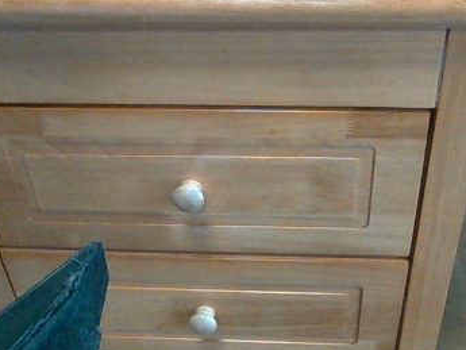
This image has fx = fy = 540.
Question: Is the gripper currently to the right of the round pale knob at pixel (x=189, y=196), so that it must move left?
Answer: Yes

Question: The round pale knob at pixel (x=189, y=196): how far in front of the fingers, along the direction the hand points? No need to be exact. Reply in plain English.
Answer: 11in.

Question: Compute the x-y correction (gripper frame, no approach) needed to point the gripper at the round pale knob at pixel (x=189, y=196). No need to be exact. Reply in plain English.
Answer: Move 3in left and 7in down.

